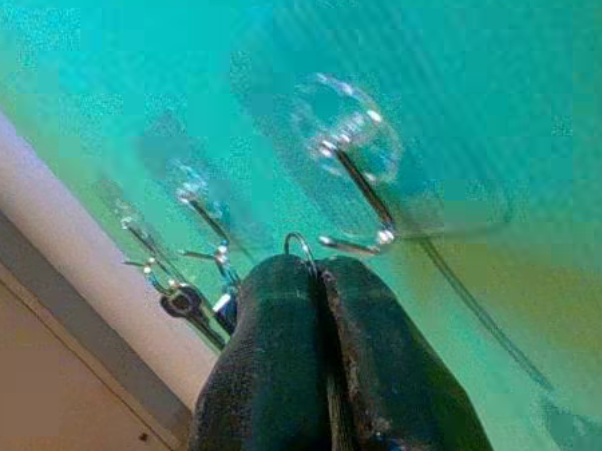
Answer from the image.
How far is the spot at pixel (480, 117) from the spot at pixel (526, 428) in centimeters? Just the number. 9.8
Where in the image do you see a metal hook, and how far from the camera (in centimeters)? (365, 184), 11.6 cm
